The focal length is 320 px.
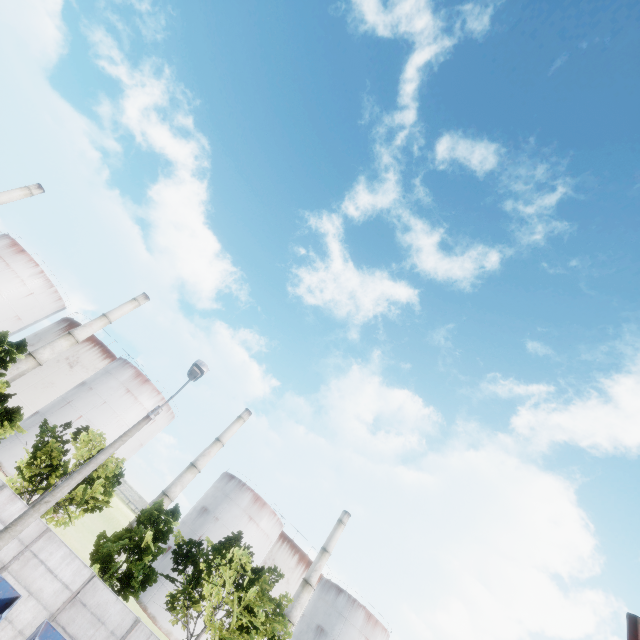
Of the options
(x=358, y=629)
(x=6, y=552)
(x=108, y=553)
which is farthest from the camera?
(x=358, y=629)

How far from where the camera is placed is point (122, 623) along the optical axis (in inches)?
595

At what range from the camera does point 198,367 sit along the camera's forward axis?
9734mm

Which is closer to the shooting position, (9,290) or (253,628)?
(253,628)

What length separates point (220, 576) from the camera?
21.4 m

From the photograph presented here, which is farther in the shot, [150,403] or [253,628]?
[150,403]

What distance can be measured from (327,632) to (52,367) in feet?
247

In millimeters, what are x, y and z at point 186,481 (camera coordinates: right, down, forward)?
(-18839, 22790, 45156)

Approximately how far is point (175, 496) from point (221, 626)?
2837 cm

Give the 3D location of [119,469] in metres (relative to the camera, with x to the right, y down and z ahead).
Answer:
(-12.41, 9.26, 19.81)

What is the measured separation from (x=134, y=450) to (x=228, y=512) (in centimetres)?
1611

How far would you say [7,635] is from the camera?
13.5 metres

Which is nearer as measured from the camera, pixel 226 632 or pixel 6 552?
pixel 6 552

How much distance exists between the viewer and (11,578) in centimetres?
1412

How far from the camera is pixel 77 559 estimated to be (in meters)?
15.3

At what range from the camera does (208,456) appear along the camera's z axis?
1882 inches

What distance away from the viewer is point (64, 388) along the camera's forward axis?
71.4 meters

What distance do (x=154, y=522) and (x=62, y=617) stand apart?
23.0 ft

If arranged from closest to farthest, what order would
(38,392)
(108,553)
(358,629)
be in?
(108,553) < (358,629) < (38,392)

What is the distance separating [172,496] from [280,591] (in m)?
51.9

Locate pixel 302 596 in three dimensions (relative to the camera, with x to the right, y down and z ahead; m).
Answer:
(-2.50, 39.45, 45.66)

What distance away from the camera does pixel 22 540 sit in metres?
14.7

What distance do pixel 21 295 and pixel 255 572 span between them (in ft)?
159
